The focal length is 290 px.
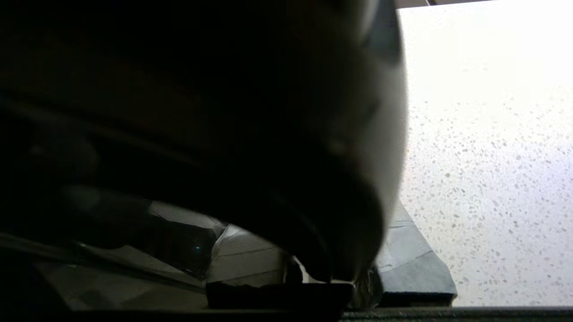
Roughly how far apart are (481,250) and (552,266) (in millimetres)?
50

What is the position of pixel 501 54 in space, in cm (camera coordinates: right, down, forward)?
(24.7, -12.6, 32.8)

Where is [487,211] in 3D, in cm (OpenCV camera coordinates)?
(16.8, 4.1, 23.8)

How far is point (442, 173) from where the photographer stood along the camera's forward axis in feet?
0.841

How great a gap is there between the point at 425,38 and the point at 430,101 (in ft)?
0.332

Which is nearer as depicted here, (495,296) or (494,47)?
(495,296)

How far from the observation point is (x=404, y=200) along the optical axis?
24.6cm

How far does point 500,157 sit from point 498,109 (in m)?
0.060

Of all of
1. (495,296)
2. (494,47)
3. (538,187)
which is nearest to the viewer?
(495,296)

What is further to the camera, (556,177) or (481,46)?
(481,46)

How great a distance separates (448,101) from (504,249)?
0.152 m

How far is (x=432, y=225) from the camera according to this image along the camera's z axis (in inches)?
9.20

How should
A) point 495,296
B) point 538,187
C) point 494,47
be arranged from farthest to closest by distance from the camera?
point 494,47
point 538,187
point 495,296

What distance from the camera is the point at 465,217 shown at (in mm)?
236

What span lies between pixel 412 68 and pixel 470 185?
148mm

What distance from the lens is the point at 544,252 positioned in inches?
8.64

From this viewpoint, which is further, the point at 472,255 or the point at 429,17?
the point at 429,17

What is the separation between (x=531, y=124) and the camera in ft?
0.913

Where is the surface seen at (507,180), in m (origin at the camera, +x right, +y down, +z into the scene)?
(0.195, 0.016, 0.251)

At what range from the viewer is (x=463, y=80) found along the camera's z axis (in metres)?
0.311

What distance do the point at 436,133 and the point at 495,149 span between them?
0.179ft

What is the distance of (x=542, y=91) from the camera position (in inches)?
11.74

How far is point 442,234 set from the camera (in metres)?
0.230
